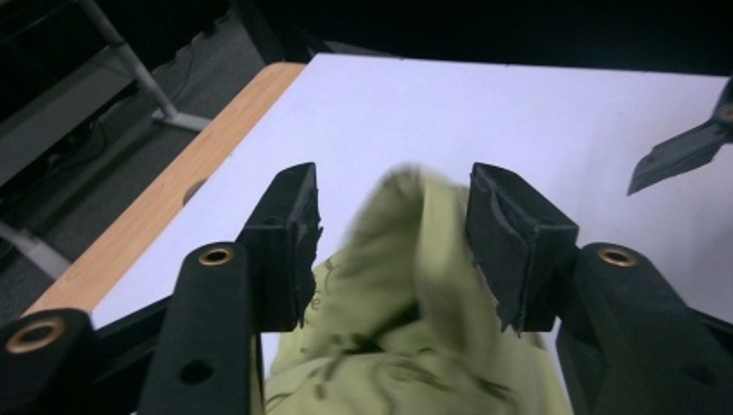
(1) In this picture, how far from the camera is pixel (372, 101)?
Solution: 0.420 m
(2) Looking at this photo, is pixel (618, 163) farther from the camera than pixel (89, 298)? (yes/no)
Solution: No
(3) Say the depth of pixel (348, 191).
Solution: 0.344 m
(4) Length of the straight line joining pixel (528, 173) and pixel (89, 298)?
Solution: 0.406 m
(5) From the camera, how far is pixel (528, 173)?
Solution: 0.308 m
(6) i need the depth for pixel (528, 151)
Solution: 0.324 m
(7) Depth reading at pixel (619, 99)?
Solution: 0.337 m
